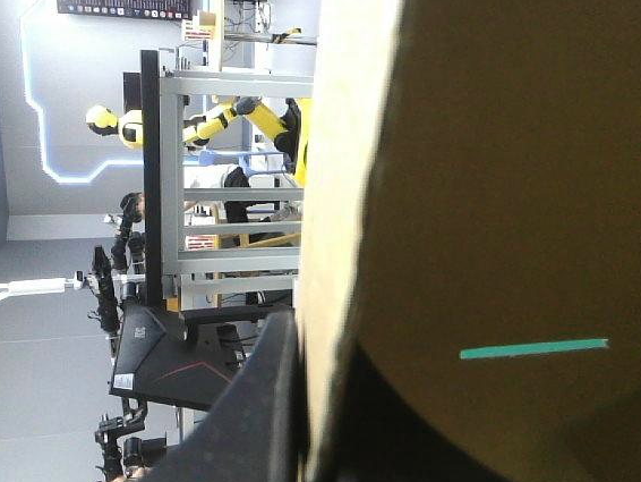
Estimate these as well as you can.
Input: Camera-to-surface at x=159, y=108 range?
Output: about 5.2 ft
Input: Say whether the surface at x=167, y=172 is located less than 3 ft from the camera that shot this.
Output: no
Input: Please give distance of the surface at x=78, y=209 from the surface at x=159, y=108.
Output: about 14.4 ft
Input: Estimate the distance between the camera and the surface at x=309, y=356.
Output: about 0.3 ft
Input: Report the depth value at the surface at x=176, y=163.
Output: about 5.5 ft
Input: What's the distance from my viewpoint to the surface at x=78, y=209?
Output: about 18.1 ft
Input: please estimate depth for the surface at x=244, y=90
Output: about 5.5 ft
